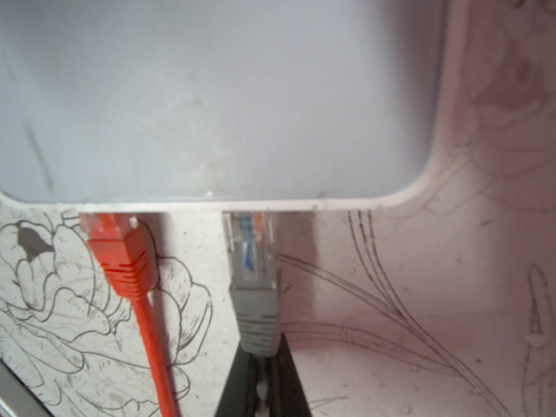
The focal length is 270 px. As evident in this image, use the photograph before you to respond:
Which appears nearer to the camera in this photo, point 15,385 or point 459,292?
point 459,292

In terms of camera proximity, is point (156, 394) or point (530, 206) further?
point (156, 394)

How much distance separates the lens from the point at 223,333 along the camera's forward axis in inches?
4.05

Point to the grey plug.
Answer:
[251, 265]

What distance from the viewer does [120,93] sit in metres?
0.049

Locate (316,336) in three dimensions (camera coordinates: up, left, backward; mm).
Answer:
(-41, -13, -97)

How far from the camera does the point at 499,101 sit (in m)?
0.063

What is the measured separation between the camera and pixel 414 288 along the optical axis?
0.084 metres

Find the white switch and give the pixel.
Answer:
[173, 84]

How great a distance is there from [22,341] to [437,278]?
176mm

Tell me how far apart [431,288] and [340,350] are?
36 mm

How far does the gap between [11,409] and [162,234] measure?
162 millimetres

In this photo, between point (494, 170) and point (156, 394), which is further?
point (156, 394)

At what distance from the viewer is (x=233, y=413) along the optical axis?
0.212 ft

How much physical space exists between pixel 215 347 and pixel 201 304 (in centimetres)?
1.9

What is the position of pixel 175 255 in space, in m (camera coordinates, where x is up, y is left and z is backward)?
(-0.015, 0.035, -0.092)

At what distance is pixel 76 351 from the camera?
0.121 m

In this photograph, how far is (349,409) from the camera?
0.358ft

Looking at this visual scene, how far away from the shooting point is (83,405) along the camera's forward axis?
0.138 meters
